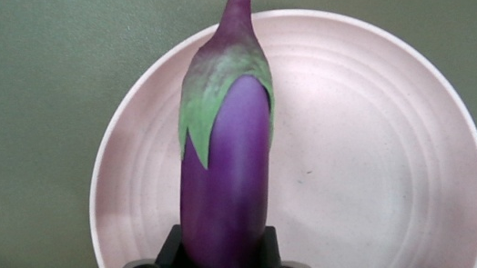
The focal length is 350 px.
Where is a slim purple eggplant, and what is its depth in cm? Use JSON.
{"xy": [227, 88], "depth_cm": 12.0}
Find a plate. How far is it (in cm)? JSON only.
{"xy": [380, 193], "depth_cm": 19.3}
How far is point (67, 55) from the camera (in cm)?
19.1
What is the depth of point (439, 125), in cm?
18.1
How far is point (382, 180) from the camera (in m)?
0.193
